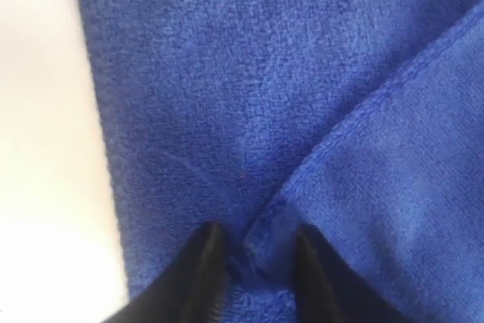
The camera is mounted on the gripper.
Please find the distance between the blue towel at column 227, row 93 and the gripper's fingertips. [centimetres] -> I estimate 5.0 centimetres.
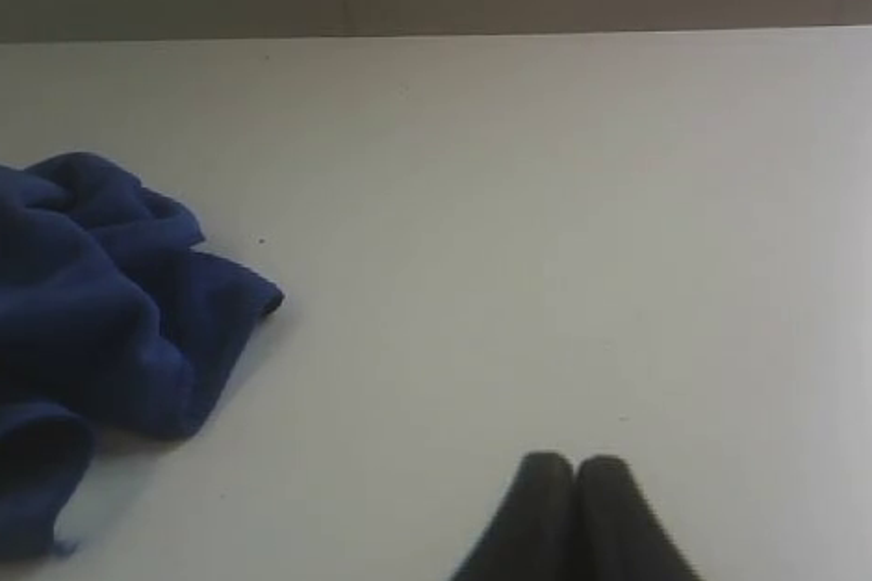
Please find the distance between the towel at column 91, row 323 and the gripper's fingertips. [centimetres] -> I estimate 30.0 centimetres.
